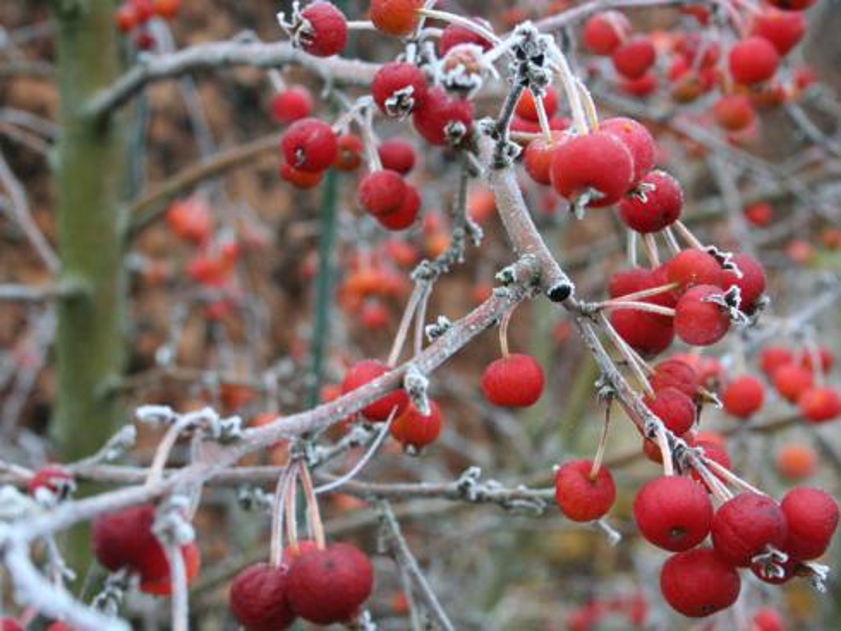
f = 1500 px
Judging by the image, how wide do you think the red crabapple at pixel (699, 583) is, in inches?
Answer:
0.5 in
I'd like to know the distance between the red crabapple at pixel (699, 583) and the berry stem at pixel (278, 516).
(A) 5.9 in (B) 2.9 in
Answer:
(B)
